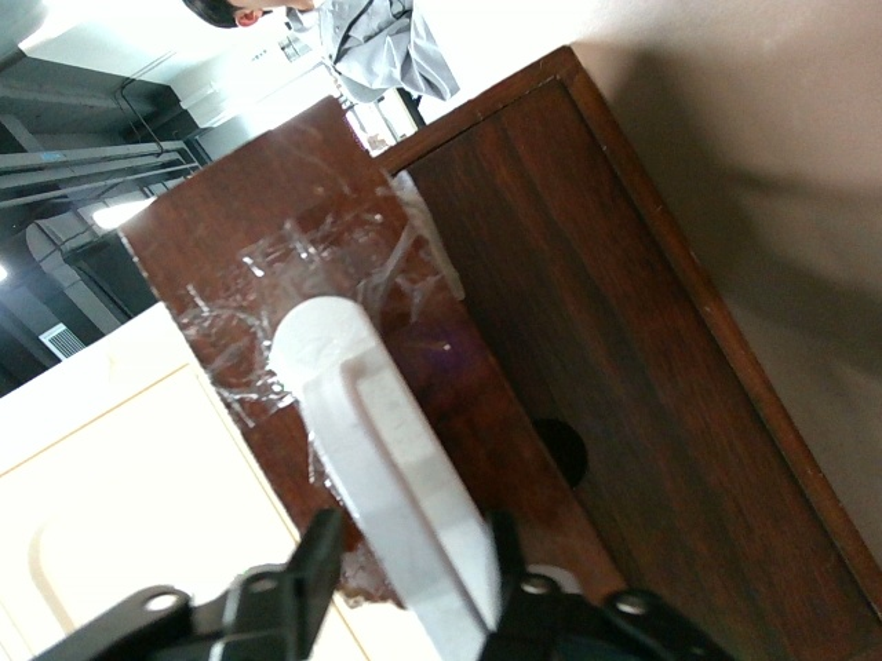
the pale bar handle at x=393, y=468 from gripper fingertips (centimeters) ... 3.1
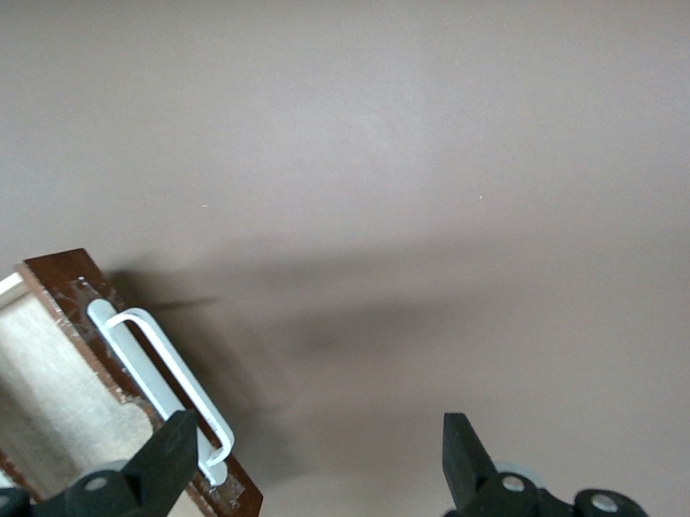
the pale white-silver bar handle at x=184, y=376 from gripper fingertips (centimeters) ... 24.2
